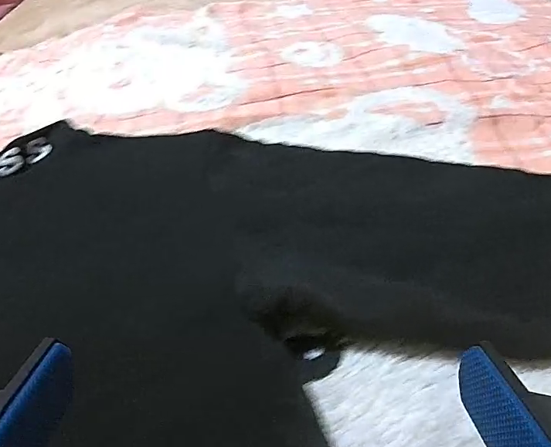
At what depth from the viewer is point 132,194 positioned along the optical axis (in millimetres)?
277

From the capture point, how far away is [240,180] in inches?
10.90

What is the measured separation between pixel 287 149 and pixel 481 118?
151mm

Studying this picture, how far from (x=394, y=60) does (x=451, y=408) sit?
341 millimetres

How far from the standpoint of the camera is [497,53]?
0.42 m

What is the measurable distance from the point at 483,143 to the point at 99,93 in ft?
1.15

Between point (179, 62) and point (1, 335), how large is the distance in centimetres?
34.0

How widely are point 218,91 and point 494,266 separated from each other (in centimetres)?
27.6

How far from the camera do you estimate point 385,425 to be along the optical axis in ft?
0.55

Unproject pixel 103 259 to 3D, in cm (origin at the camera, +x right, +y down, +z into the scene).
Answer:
(-9.2, 1.9, 24.2)

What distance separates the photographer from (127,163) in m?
0.30

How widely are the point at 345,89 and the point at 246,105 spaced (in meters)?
0.08

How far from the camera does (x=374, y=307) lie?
18.9 centimetres

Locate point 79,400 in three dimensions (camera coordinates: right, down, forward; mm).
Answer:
(-83, 76, 180)

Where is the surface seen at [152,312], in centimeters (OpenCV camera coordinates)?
(-5.6, 4.1, 21.1)

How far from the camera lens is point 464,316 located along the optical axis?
7.25 inches

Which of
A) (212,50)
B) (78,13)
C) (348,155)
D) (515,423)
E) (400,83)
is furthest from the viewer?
(78,13)

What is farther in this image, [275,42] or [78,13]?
[78,13]

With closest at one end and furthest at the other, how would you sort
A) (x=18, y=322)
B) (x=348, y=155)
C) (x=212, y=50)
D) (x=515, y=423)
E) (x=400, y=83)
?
(x=515, y=423) < (x=18, y=322) < (x=348, y=155) < (x=400, y=83) < (x=212, y=50)

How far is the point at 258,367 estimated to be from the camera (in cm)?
18.0

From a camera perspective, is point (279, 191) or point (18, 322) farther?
point (279, 191)

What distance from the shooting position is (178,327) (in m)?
0.20

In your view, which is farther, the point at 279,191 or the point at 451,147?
the point at 451,147
